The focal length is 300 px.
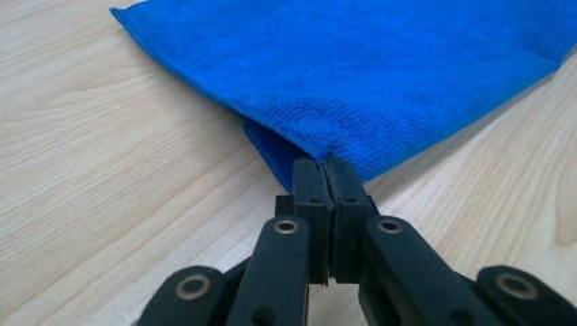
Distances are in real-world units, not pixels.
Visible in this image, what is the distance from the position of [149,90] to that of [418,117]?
15.0 cm

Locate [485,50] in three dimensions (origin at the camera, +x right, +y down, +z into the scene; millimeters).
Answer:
(119, -68, 178)

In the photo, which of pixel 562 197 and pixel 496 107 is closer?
pixel 562 197

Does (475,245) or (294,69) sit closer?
(475,245)

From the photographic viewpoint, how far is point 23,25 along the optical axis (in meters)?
0.212

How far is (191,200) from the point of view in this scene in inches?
5.45

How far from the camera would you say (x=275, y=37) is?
0.187 m

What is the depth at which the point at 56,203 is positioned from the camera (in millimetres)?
138

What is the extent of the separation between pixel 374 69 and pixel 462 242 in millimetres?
101

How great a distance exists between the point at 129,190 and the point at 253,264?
10.7cm

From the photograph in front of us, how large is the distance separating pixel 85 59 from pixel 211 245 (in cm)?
15.8

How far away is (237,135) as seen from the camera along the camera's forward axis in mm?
158

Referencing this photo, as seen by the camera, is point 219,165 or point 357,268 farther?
point 219,165

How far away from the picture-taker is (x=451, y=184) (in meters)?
0.141

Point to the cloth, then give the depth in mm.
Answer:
[381, 82], 161 mm

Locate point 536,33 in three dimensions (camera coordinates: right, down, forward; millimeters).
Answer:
(159, -83, 188)

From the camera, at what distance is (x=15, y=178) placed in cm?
14.6

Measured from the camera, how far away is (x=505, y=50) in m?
0.179
